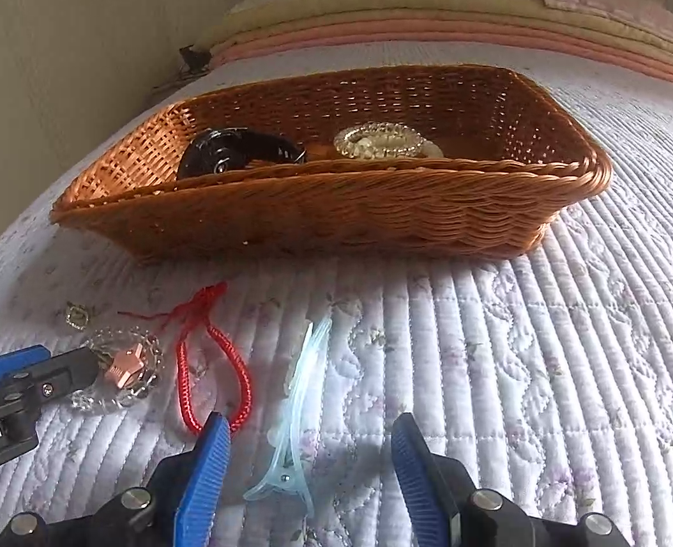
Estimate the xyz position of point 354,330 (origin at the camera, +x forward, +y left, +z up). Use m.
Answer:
(0.162, -0.008, -0.023)

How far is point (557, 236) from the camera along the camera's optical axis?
19.5 cm

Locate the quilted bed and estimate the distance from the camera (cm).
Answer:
(635,362), 12.9 cm

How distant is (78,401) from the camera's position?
15.0cm

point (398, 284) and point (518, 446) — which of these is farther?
point (398, 284)

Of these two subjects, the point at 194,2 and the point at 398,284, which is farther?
the point at 194,2

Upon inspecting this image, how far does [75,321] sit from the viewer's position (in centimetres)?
19.5

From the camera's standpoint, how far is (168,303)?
19.4 cm

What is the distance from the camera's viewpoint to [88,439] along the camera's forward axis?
0.437 feet

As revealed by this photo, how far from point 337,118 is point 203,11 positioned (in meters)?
1.84

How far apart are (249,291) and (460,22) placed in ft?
3.37

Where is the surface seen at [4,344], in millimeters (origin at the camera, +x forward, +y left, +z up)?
(190, 220, -38)

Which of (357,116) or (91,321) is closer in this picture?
(91,321)

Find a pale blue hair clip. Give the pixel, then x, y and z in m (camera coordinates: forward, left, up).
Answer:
(293, 425), at (0.131, 0.015, -0.053)

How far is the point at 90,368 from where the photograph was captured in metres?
0.15

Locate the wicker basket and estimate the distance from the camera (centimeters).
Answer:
(347,215), 16.5 centimeters

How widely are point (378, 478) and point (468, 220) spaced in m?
0.11

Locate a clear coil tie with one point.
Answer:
(382,144)

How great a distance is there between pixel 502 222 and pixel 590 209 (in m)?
0.11

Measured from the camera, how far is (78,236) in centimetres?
28.0

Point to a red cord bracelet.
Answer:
(213, 374)

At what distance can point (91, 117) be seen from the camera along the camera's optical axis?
1219 mm
